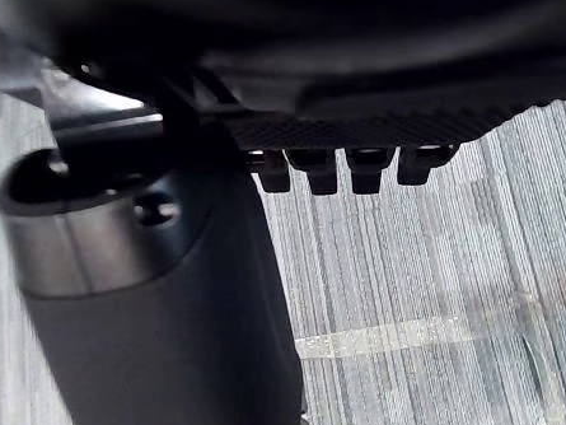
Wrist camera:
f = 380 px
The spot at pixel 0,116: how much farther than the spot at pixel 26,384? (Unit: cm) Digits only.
28
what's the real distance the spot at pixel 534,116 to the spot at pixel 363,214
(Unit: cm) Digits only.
28
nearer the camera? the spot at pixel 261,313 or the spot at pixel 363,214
spot at pixel 261,313
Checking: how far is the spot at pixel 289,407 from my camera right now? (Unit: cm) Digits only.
7
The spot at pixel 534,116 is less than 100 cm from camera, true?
yes
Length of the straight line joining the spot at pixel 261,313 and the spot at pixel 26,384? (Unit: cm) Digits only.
110
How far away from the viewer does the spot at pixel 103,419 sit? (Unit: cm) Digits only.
5
